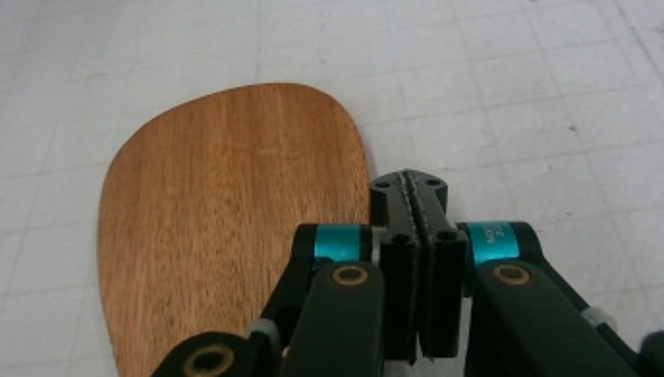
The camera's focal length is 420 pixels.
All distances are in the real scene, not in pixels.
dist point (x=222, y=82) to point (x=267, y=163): 5 centimetres
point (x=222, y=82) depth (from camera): 15 centimetres
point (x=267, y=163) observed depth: 12 centimetres
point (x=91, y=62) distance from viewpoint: 16 centimetres
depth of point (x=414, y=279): 7 centimetres
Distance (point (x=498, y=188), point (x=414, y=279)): 6 centimetres
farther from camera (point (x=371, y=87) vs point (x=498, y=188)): point (x=371, y=87)
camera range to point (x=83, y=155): 14 centimetres
